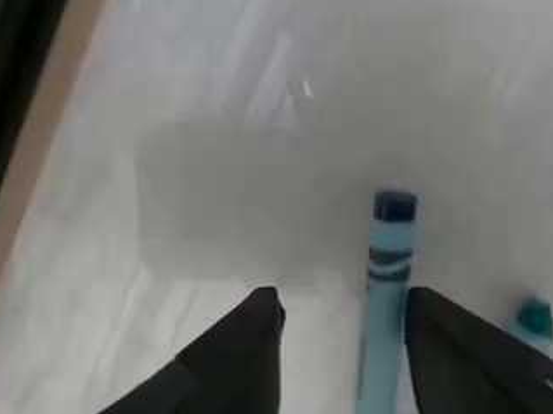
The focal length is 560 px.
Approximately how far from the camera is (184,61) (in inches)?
4.53

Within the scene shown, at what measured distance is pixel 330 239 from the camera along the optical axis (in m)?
0.119

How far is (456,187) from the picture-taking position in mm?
112

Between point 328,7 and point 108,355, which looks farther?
point 108,355

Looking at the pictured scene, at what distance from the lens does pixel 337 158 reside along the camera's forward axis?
0.114 meters

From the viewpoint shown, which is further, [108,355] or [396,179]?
[108,355]

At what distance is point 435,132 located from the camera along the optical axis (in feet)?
0.360

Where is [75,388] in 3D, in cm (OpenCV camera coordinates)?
(-5.0, 4.5, 14.0)

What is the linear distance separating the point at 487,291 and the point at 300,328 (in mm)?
41

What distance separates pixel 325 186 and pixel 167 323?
0.162 feet

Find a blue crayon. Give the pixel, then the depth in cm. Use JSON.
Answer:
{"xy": [382, 355], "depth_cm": 11.7}

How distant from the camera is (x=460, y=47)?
0.345 ft

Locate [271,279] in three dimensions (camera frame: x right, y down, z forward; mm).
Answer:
(-1, 16, 123)

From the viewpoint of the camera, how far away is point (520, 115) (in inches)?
4.18

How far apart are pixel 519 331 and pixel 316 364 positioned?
0.145 ft

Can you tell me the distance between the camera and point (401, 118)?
0.361 feet
